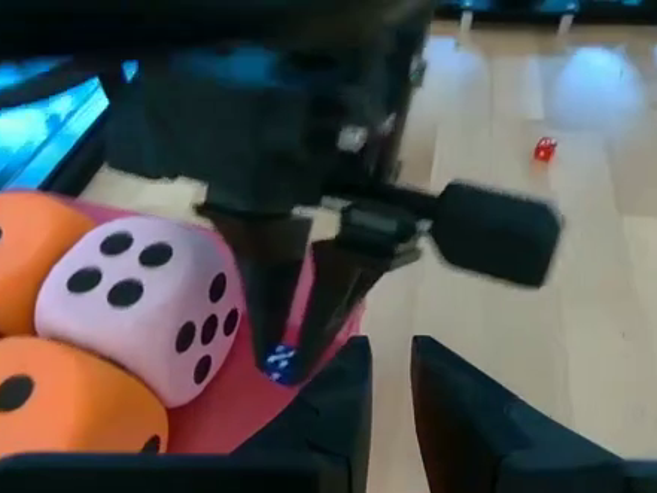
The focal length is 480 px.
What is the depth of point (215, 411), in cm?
28.0
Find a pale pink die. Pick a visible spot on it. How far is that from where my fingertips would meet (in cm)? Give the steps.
Where the fingertips would meet: pixel (384, 357), depth ≈ 11.0 cm
Pale pink die: pixel (142, 291), depth ≈ 23.6 cm
Forward = object depth - fingertip depth = 23.6 - 11.0 = 12.6 cm
Right of the fingertips ≈ -10.7 cm
Down from the fingertips ≈ -1.0 cm
Total distance = sqrt(forward^2 + right^2 + down^2) = sqrt(12.6^2 + (-10.7)^2 + (-1.0)^2) = 16.6 cm
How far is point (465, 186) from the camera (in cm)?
16.4
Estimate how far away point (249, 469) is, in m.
0.036
